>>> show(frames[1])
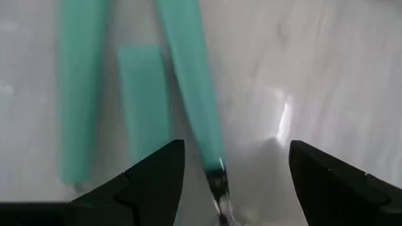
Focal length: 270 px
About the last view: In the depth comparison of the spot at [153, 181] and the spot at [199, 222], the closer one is the spot at [153, 181].
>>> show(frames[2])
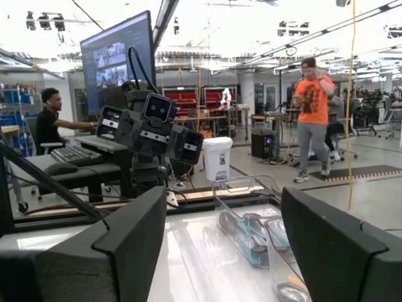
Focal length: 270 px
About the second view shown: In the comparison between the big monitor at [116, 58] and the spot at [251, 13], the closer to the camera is the big monitor at [116, 58].
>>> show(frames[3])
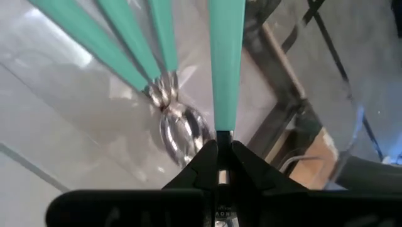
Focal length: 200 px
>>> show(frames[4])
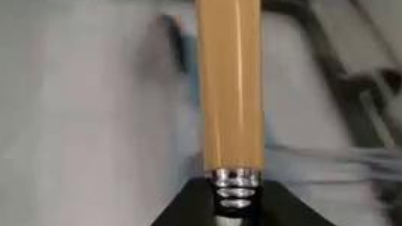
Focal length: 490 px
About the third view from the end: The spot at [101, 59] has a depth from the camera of 1.354m.
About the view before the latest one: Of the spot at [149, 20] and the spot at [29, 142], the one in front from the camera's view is the spot at [29, 142].
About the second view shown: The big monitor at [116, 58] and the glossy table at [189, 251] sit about 1.007m from each other.
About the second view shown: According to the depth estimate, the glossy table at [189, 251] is 0.569m from the camera.
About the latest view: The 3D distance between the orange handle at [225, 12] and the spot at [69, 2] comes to 0.406m.
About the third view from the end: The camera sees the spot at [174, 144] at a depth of 0.473m.
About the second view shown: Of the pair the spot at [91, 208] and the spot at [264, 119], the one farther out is the spot at [264, 119].
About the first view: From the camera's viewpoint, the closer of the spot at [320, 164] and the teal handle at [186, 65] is the spot at [320, 164].
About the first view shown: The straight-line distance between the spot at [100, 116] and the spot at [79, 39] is 0.036m.
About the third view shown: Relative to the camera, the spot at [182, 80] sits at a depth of 0.193m.
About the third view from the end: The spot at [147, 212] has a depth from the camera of 0.079m.
